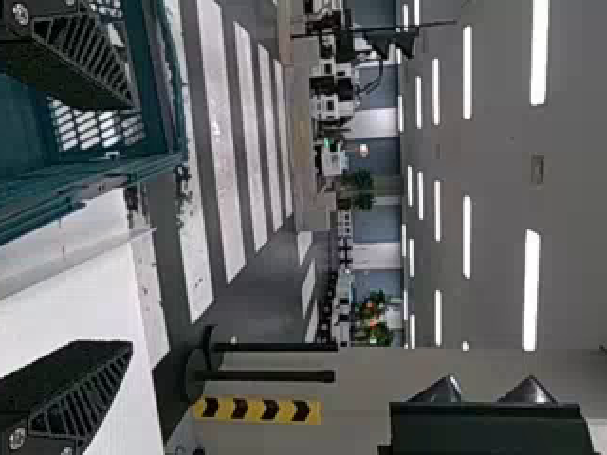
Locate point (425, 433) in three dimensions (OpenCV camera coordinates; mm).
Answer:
(477, 807, 1625)

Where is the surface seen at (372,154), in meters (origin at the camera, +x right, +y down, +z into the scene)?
(2.011, -2.142, 12.131)

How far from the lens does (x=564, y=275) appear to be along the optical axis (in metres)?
3.390

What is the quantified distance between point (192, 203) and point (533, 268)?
3.198m

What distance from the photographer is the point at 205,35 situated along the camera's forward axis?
9.803ft

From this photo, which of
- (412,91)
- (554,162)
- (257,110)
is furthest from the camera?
(412,91)

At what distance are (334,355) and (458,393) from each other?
1328mm

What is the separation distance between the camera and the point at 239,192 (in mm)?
3696

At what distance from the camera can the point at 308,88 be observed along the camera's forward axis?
7.343m

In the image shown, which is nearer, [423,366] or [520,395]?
[520,395]

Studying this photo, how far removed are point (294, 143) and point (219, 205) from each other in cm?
391.9

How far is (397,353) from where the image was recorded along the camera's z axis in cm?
302.5

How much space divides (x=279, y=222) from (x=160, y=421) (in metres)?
3.518

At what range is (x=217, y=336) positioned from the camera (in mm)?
2962

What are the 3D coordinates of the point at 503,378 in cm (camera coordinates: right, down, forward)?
(125.1, 94.7, 261.9)

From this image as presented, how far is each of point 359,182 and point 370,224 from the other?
129.6 centimetres

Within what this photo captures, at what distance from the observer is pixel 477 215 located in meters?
5.736

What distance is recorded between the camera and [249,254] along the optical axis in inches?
155.35

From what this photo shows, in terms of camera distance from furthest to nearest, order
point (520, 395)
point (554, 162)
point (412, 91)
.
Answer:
point (412, 91), point (554, 162), point (520, 395)

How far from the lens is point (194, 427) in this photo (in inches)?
99.37

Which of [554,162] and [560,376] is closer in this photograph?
[560,376]

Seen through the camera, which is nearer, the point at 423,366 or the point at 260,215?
the point at 423,366

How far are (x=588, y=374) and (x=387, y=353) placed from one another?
122.5 centimetres
